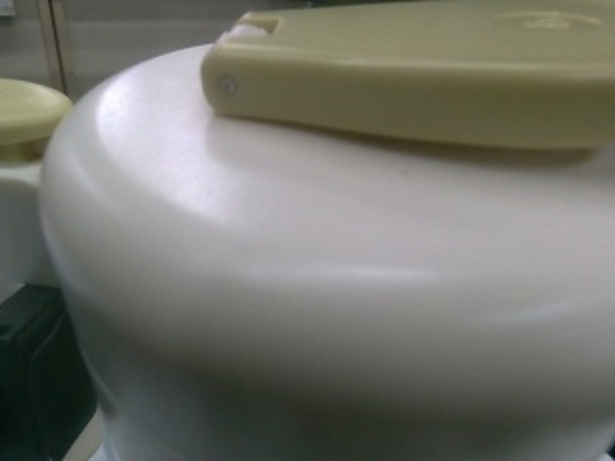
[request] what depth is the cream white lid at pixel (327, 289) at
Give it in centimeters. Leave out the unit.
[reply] 4.6
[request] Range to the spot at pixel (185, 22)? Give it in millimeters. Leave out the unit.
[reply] 1322
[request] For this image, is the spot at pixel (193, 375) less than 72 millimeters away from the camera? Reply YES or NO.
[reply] YES
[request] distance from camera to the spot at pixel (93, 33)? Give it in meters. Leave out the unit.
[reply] 1.173
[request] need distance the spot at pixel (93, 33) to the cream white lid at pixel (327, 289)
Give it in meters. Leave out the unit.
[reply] 1.420
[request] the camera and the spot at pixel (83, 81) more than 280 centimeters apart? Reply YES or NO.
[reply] NO
